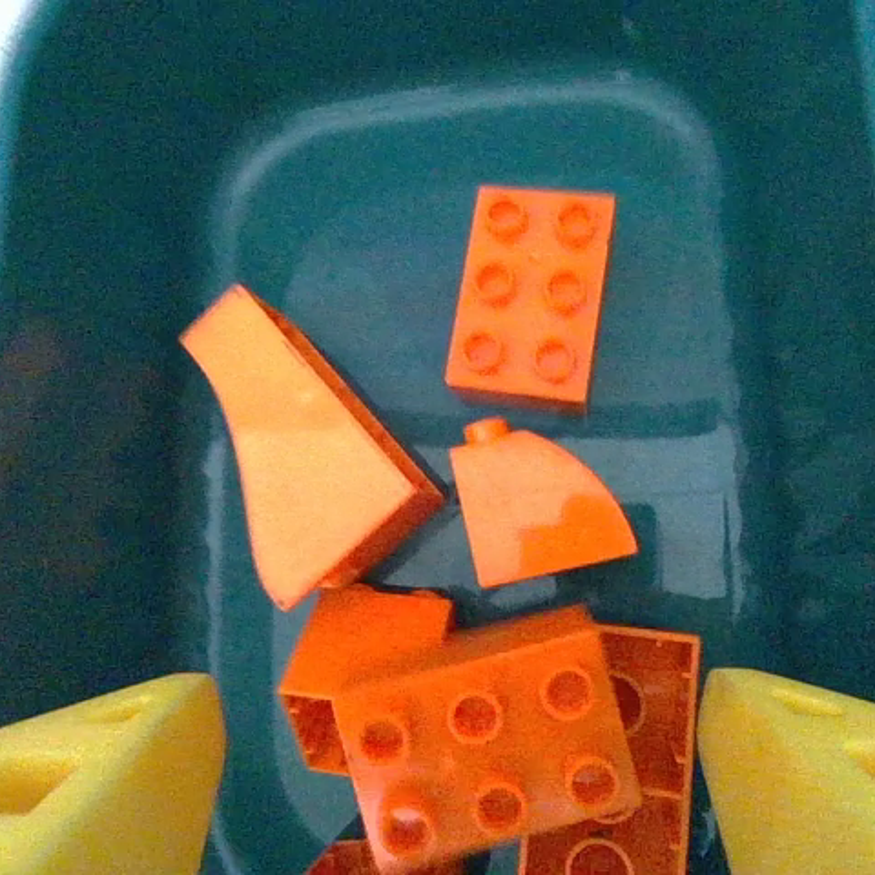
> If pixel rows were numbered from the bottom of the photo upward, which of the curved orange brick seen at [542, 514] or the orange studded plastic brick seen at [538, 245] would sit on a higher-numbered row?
the orange studded plastic brick
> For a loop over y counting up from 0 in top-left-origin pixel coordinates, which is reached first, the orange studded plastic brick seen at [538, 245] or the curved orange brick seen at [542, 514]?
the orange studded plastic brick
